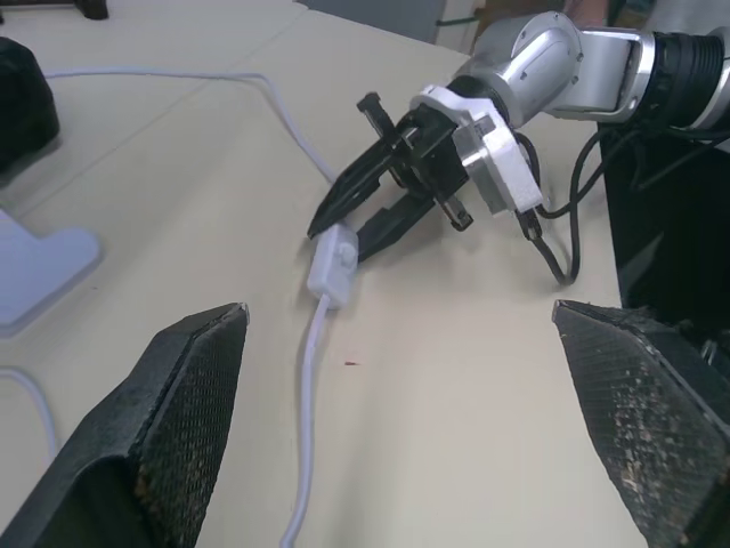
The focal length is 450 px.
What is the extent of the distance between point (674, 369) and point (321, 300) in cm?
20.0

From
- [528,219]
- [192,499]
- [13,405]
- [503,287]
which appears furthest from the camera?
[503,287]

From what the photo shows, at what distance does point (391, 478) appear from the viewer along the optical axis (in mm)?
211

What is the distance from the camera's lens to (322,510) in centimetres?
19.4

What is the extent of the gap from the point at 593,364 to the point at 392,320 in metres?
0.193

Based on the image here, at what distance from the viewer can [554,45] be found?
267 millimetres

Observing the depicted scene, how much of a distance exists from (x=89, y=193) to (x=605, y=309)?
323mm

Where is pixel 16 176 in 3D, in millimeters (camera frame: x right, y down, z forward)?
(-237, -68, 301)

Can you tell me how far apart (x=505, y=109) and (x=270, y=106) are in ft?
0.757

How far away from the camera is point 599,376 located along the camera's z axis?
83 mm

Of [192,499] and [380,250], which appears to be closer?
[192,499]

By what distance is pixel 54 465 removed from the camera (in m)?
0.057

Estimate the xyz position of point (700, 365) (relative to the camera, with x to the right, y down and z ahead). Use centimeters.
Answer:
(5.0, 1.3, 6.6)

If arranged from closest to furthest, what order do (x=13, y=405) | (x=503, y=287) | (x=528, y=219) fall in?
(x=13, y=405) < (x=528, y=219) < (x=503, y=287)

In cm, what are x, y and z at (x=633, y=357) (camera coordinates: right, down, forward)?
(4.4, 1.3, 7.2)

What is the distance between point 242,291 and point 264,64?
1.032 feet

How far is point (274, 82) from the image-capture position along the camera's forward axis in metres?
0.449

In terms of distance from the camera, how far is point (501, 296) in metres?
0.309

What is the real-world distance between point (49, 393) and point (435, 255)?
23.9 centimetres

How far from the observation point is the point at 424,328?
27.8 centimetres

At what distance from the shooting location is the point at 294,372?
235 millimetres

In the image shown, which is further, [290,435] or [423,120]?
[423,120]

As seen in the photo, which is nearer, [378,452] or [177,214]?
[378,452]
